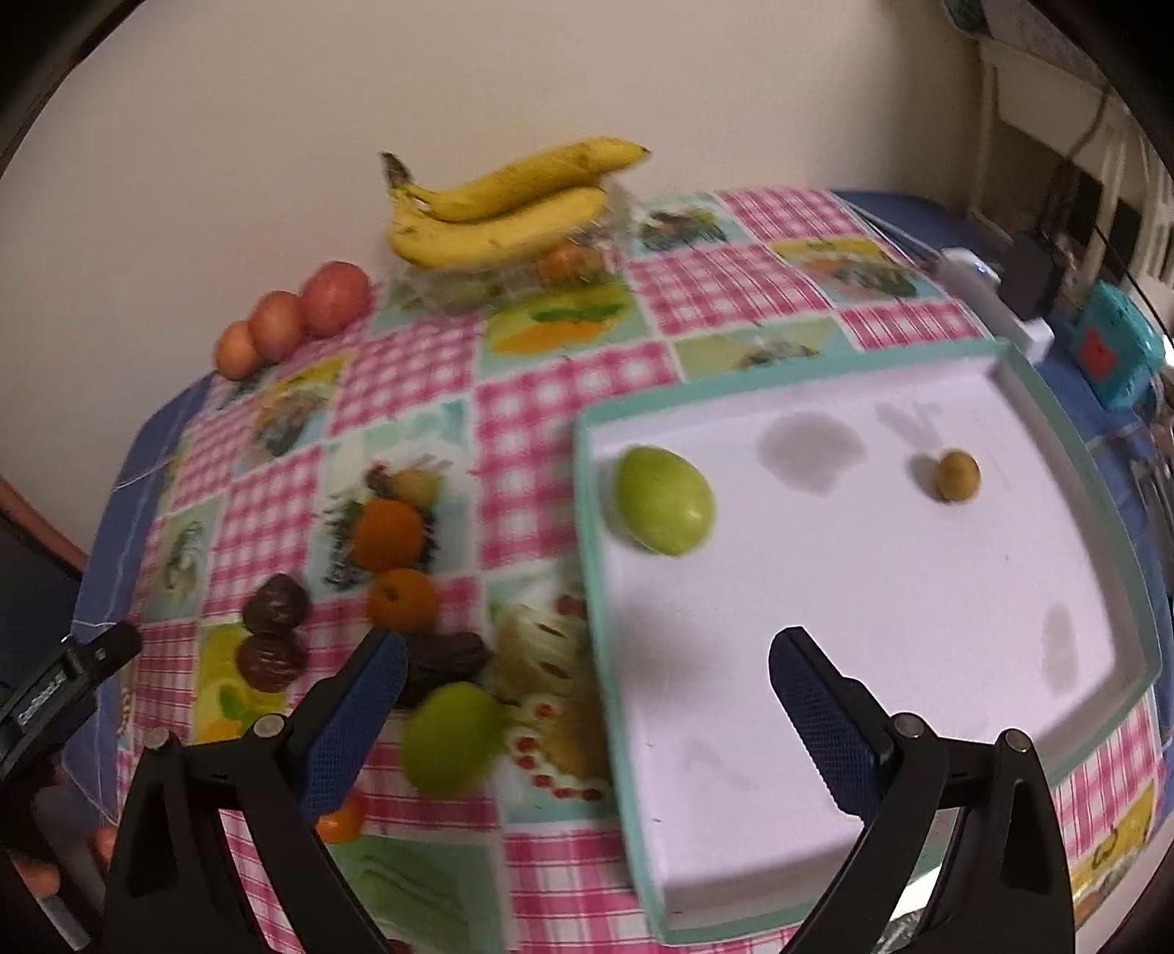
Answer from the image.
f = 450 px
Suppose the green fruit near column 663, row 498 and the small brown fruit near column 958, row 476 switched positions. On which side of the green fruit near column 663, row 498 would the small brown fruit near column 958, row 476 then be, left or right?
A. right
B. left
B
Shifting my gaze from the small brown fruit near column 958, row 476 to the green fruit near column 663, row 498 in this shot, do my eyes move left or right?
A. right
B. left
B
